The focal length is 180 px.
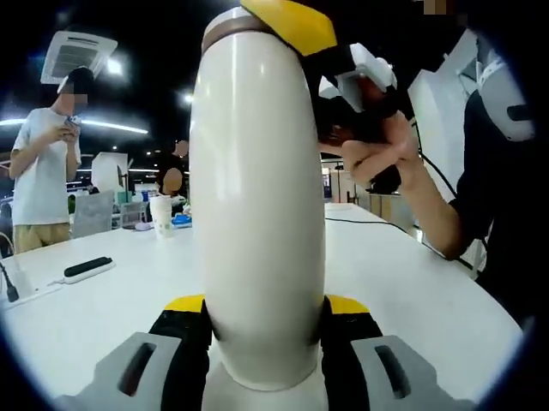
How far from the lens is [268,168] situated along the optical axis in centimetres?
6.6

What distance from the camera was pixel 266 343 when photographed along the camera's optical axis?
69mm

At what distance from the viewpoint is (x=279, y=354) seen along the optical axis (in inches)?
2.72

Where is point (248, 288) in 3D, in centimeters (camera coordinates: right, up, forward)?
(-1.2, -3.1, 6.7)

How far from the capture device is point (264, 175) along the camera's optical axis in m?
0.065

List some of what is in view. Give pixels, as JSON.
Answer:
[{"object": "water cup", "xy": [256, 213]}, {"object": "paper cup", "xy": [160, 213]}, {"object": "table", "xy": [412, 282]}, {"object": "dark remote-like bar", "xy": [88, 268]}]

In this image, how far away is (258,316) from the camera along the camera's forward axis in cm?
6.8

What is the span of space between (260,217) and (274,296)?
3.3 centimetres

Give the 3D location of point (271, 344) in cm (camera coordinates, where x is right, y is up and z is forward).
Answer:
(-0.4, -6.3, 6.9)

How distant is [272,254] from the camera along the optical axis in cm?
6.7

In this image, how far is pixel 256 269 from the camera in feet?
0.219

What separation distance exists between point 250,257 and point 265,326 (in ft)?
0.110

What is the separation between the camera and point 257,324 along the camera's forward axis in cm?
6.8
